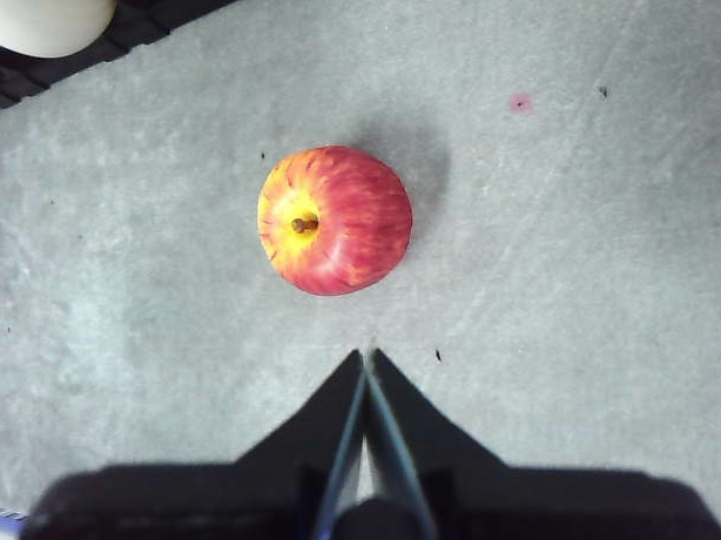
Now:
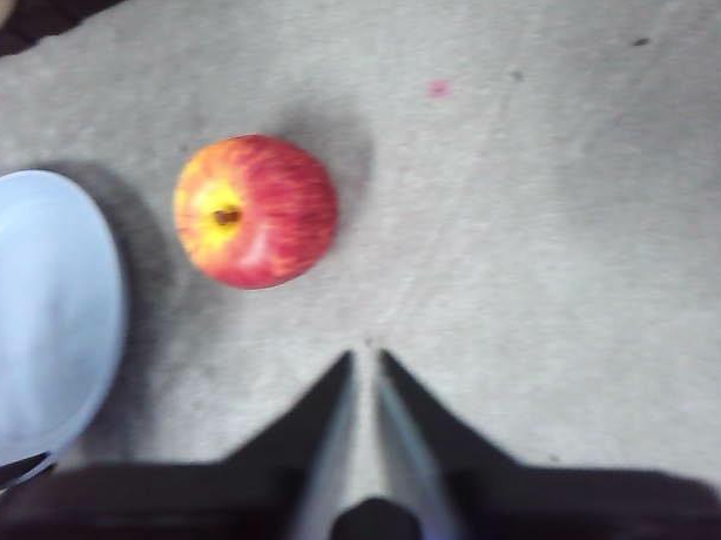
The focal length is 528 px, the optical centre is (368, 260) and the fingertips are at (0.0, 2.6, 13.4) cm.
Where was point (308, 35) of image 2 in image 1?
[388, 47]
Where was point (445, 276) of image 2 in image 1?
[518, 293]
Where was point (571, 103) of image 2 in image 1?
[661, 122]
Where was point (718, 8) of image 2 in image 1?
out of view
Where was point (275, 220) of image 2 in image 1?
[352, 230]
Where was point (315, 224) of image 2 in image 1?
[390, 236]
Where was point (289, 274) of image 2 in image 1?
[363, 283]
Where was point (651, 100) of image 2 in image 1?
out of view
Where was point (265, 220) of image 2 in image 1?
[343, 230]
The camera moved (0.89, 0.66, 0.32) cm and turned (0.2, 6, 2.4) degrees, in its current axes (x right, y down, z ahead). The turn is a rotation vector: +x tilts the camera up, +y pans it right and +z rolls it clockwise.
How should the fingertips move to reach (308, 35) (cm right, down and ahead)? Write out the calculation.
In image 1: (388, 47)
Lens distortion: small
Without the rotation = (388, 47) rotated by (-0.2, -6, -2.4) degrees = (324, 49)
Shift in x = 324 − 308 = 16 px
Pixels from centre = 324 − 368 = -44 px
Depth = (focal length × move right − pixels from centre × move ahead) ÷ shift = (528 × 0.89 − (-44) × 0.32) ÷ 16 = (469.92 − (-14.08)) ÷ 16 = 484 ÷ 16 = 30.2 cm
Right of the camera = (x − centre x) × depth ÷ focal length = (308 − 368) × 30.2 ÷ 528 = -3.4 cm
Down from the camera = (y − centre y) × depth ÷ focal length = (35 − 260) × 30.2 ÷ 528 = -12.9 cm
From the fingertips = (right, down, depth) − fingertips = (-3.4, -12.9, 30.2) − (0.0, 2.6, 13.4) = (-3.4, -15.5, 16.8) cm
Between the fingers? no
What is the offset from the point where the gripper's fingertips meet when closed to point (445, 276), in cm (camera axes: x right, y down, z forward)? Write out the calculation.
In image 1: (518, 293)
Lens distortion: small
Without the rotation = (518, 293) rotated by (-0.2, -6, -2.4) degrees = (461, 289)
Shift in x = 461 − 445 = 16 px
Pixels from centre = 461 − 368 = 93 px
Depth = (focal length × move right − pixels from centre × move ahead) ÷ shift = (528 × 0.89 − 93 × 0.32) ÷ 16 = (469.92 − 29.76) ÷ 16 = 440.16 ÷ 16 = 27.5 cm
Right of the camera = (x − centre x) × depth ÷ focal length = (445 − 368) × 27.5 ÷ 528 = 4.0 cm
Down from the camera = (y − centre y) × depth ÷ focal length = (276 − 260) × 27.5 ÷ 528 = 0.8 cm
From the fingertips = (right, down, depth) − fingertips = (4.0, 0.8, 27.5) − (0.0, 2.6, 13.4) = (4.0, -1.8, 14.1) cm
Between the fingers? no
